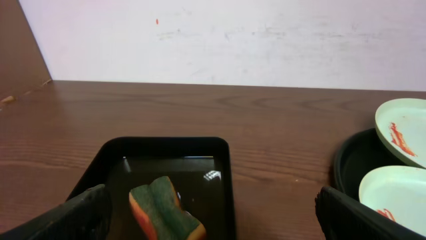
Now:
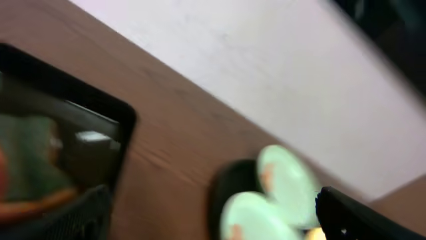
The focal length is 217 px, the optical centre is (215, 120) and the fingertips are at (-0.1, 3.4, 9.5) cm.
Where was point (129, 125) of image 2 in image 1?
[225, 154]
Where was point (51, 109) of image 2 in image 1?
[166, 169]
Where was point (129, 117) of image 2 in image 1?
[221, 147]
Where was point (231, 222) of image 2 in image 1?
[373, 209]
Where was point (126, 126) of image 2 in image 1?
[220, 156]
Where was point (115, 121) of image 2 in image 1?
[209, 156]
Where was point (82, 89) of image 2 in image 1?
[177, 144]
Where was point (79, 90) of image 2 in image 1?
[177, 146]
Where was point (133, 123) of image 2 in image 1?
[227, 150]
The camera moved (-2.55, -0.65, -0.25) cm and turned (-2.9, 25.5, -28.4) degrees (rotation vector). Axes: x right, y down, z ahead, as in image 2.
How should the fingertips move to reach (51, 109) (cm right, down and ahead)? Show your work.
Same point in image 1: (166, 169)
Lens distortion: small
Corrected for the turn = (166, 169) rotated by (2.9, -25.5, 28.4) degrees = (28, 105)
Disparity in x = 28 - 51 = -23 px
Pixels from centre = 28 - 215 = -187 px
Depth = (focal length × move right - pixels from centre × move ahead) / disparity = (217 × (-2.55) - (-187) × (-0.25)) / (-23) = (-553.35 - 46.75) / (-23) = -600.1 / (-23) = 26.1 cm
Right of the camera ≈ -20.0 cm
Down from the camera ≈ -1.3 cm
From the fingertips = (right, down, depth) - fingertips = (-20.0, -1.3, 26.1) - (-0.1, 3.4, 9.5) = (-19.9, -4.7, 16.6) cm
Between the fingers? no
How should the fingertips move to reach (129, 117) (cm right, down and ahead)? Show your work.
Same point in image 1: (221, 147)
Lens distortion: small
Corrected for the turn = (221, 147) rotated by (2.9, -25.5, 28.4) degrees = (110, 113)
Disparity in x = 110 - 129 = -19 px
Pixels from centre = 110 - 215 = -105 px
Depth = (focal length × move right - pixels from centre × move ahead) / disparity = (217 × (-2.55) - (-105) × (-0.25)) / (-19) = (-553.35 - 26.25) / (-19) = -579.6 / (-19) = 30.5 cm
Right of the camera = (x - centre x) × depth / focal length = (129 - 215) × 30.5 / 217 = -12.1 cm
Down from the camera = (y - centre y) × depth / focal length = (117 - 120) × 30.5 / 217 = -0.4 cm
From the fingertips = (right, down, depth) - fingertips = (-12.1, -0.4, 30.5) - (-0.1, 3.4, 9.5) = (-12.0, -3.8, 21.0) cm
Between the fingers? no
